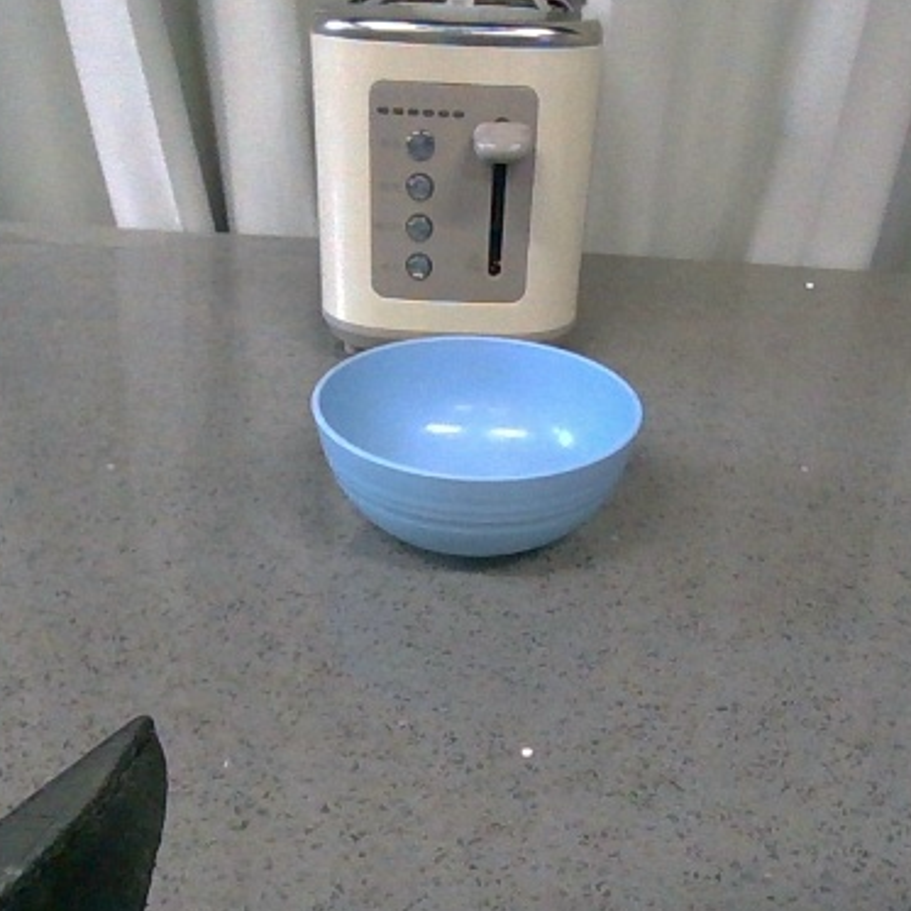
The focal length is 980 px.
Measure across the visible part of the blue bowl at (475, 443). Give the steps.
Actual span ≈ 11.5 cm
Edge pixels: (323, 446), (628, 446)
Span in pixels = 628 - 323 = 305 px
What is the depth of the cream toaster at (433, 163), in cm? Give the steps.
Actual span ≈ 14.4 cm
Edge pixels: (318, 168), (589, 157)
Span in pixels = sqrt((589 - 318)^2 + (168 - 157)^2) = 271 px
Depth = focal length * actual span / span in pixels = 980 * 14.4 / 271 = 52.1 cm
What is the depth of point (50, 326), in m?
0.61
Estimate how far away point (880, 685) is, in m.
0.34
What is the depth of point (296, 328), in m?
0.62
